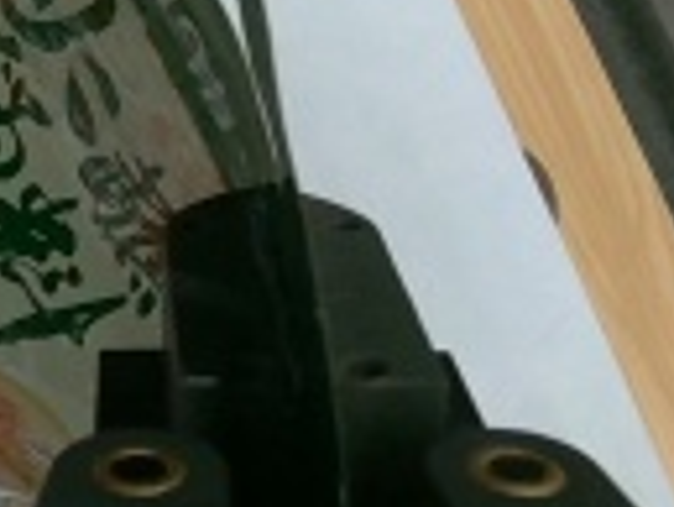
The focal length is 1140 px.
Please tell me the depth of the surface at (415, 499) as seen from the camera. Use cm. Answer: 7.5 centimetres
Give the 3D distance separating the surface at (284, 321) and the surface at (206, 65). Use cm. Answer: 2.5 centimetres
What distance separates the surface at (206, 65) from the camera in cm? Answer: 9.9 centimetres
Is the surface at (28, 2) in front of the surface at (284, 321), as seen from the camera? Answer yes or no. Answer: No
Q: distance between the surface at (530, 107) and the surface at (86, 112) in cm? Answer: 40.1 centimetres
